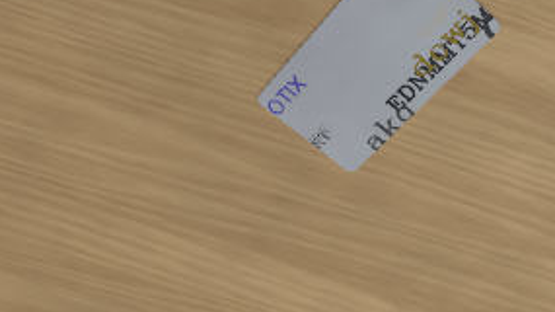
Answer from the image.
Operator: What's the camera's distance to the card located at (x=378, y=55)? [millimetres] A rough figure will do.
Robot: Around 280 millimeters
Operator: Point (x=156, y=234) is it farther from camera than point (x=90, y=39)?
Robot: Yep
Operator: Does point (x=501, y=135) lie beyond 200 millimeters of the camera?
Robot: Yep
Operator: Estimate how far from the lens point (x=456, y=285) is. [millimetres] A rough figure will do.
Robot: Around 331 millimeters
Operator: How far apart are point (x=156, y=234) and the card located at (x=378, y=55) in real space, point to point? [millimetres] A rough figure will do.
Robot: Around 133 millimeters
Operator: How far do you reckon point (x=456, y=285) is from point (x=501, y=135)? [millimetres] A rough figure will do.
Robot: Around 80 millimeters
